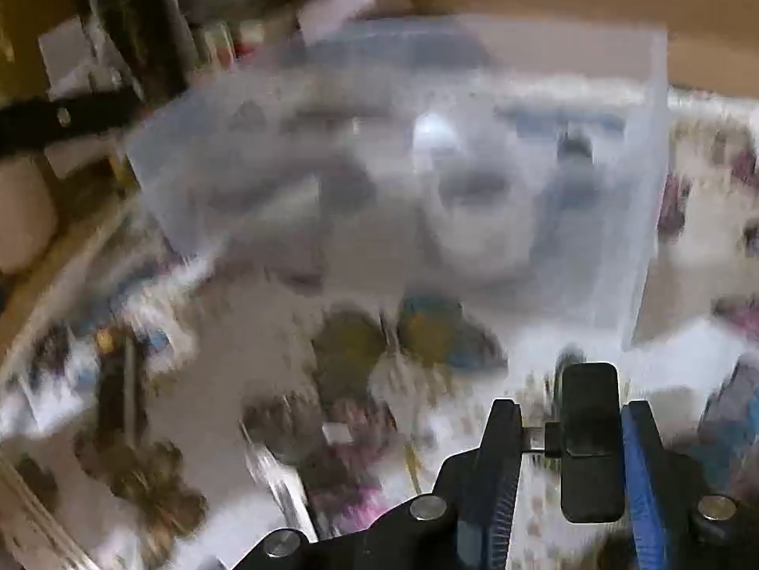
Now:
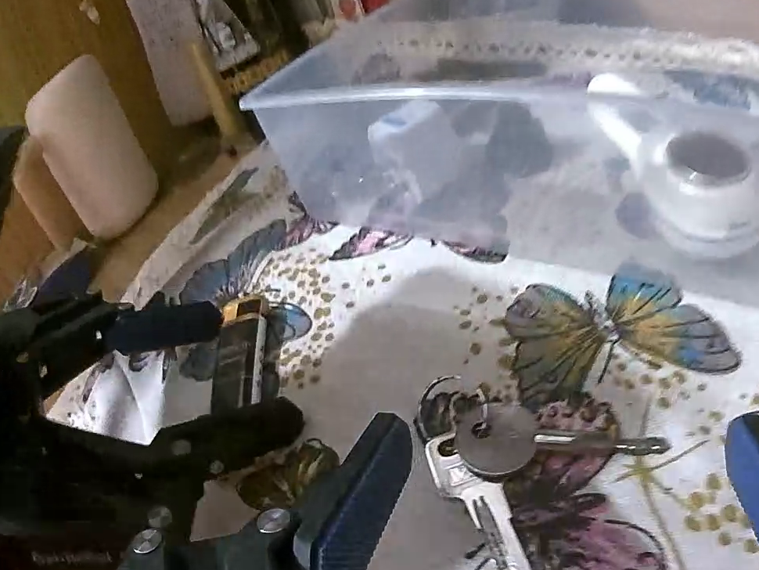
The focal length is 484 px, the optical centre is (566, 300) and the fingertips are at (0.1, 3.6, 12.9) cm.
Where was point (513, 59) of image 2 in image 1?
[363, 104]
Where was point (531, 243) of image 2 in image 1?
[345, 271]
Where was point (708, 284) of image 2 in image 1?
[485, 298]
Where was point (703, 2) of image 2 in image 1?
[538, 43]
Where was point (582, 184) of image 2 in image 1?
[394, 216]
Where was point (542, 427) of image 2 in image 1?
[330, 423]
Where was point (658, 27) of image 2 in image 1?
[493, 69]
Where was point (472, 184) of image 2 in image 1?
[302, 220]
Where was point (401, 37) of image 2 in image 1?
[266, 87]
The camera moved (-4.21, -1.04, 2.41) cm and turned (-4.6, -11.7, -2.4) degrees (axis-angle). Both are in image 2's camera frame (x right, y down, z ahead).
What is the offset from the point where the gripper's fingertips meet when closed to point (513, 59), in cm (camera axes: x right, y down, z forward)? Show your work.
Same point in image 1: (363, 104)
Lens distortion: too large to triangulate
Estimated depth ≈ 29.7 cm
Right of the camera ≈ -3.6 cm
Down from the camera ≈ -16.3 cm
Offset = (right, down, depth) - fingertips = (-3.6, -16.3, 29.7) - (0.1, 3.6, 12.9) = (-3.7, -19.9, 16.8) cm
Between the fingers? no
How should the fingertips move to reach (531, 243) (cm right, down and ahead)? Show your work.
Same point in image 1: (345, 271)
Lens distortion: too large to triangulate
Estimated depth ≈ 17.6 cm
Right of the camera = (x - centre x) * depth / focal length = (531 - 566) * 17.6 / 484 = -1.3 cm
Down from the camera = (y - centre y) * depth / focal length = (243 - 300) * 17.6 / 484 = -2.1 cm
Offset = (right, down, depth) - fingertips = (-1.3, -2.1, 17.6) - (0.1, 3.6, 12.9) = (-1.4, -5.7, 4.7) cm
Between the fingers? no
